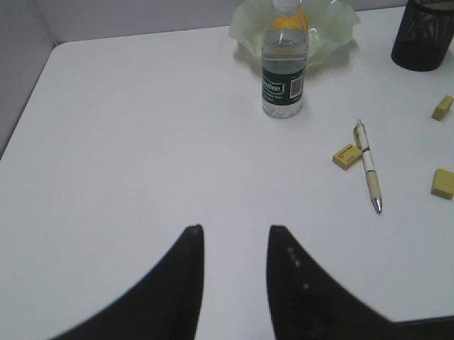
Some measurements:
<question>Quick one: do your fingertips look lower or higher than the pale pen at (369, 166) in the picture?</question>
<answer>Lower</answer>
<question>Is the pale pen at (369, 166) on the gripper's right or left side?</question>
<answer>Right</answer>
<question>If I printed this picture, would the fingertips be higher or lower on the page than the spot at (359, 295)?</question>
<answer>Higher</answer>
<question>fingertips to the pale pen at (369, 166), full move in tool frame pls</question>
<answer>Right: 17.1 cm, then down: 9.3 cm, then forward: 30.0 cm</answer>
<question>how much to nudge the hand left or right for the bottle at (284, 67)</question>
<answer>Right: 6.8 cm</answer>
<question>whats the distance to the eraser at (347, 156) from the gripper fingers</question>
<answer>34.9 cm</answer>
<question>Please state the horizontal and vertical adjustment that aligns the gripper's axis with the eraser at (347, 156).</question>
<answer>Right: 14.5 cm, then down: 8.2 cm</answer>
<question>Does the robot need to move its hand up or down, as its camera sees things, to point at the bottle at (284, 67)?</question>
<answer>Up</answer>
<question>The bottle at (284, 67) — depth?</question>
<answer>44.3 cm</answer>
